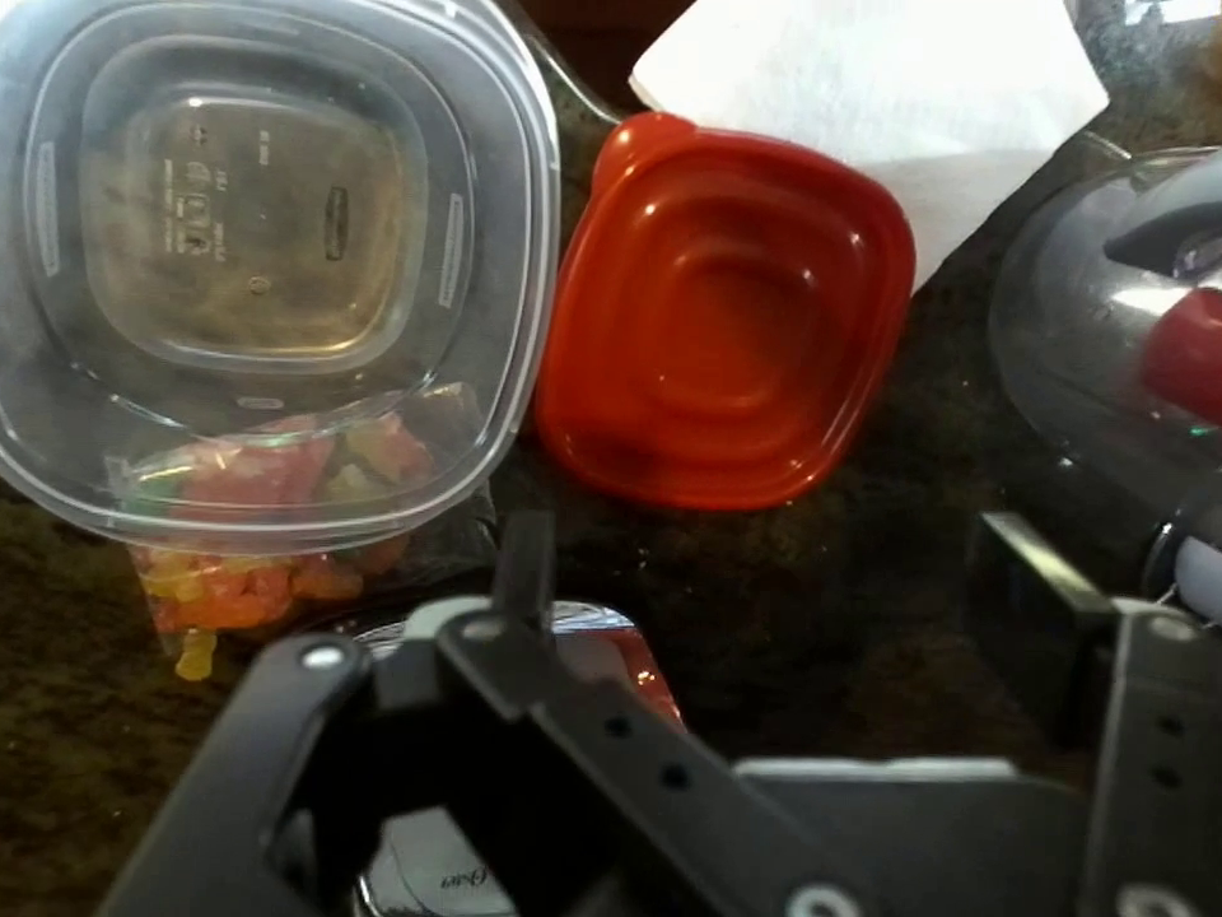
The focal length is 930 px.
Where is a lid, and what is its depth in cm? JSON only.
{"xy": [737, 271], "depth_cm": 38.3}
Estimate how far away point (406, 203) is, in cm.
32.1
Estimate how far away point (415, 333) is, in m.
0.332
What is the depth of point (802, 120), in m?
0.368
